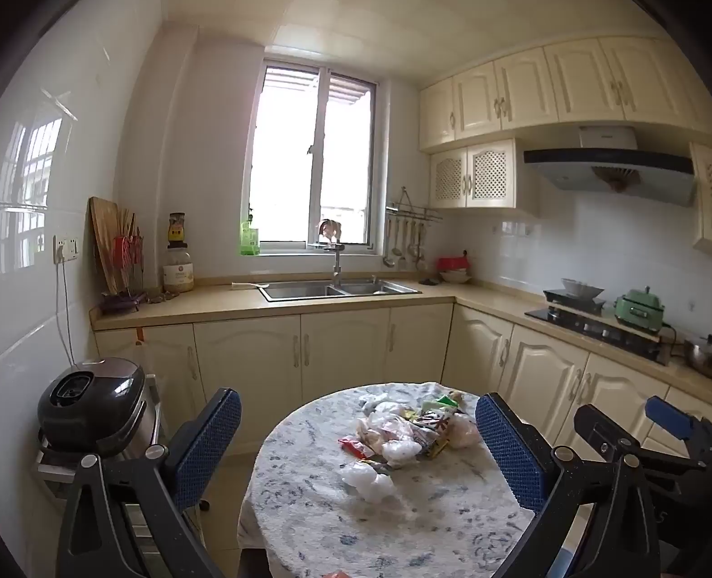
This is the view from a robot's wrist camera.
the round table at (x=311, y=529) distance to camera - 283 millimetres
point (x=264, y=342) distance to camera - 1116 millimetres
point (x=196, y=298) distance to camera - 1167 millimetres
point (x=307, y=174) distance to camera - 1771 millimetres
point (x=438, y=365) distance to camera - 1603 millimetres
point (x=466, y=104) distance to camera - 1515 millimetres
